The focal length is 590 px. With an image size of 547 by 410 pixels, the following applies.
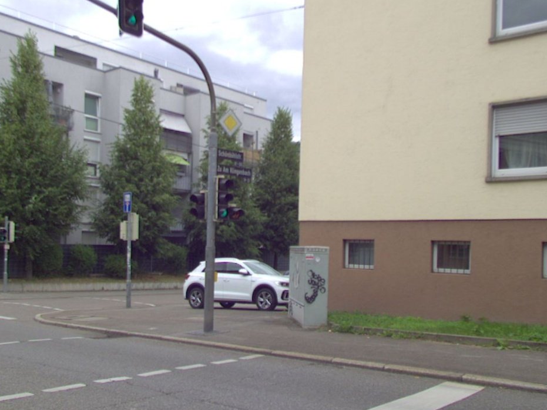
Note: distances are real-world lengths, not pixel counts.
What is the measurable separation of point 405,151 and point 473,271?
3.06 metres

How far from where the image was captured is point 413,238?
1382cm

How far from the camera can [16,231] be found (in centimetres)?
2599

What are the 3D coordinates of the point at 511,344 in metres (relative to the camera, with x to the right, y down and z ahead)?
(3.73, 2.16, 9.50)

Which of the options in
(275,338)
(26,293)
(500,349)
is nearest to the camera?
(500,349)

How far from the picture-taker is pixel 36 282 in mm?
27130

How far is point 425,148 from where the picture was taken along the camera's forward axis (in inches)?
543

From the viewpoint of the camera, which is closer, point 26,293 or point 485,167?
point 485,167

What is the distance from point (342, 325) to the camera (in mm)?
11241

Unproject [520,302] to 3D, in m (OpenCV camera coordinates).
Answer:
(5.02, 1.96, 12.39)

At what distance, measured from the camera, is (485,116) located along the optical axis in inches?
514

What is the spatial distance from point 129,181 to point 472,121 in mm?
21725

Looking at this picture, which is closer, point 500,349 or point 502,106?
point 500,349

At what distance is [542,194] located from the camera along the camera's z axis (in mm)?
12275

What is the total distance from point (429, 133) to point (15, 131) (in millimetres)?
19733

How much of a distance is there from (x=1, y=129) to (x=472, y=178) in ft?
80.2

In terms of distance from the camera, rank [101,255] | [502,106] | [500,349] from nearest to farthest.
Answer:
[500,349] → [502,106] → [101,255]

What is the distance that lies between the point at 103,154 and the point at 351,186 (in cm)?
2461

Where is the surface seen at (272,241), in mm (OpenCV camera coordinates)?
(-88, 2435, 40183)

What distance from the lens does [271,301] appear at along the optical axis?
54.6 feet

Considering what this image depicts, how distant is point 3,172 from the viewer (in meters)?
25.3

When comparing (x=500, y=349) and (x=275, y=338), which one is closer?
(x=500, y=349)

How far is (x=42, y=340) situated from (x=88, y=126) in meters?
28.0
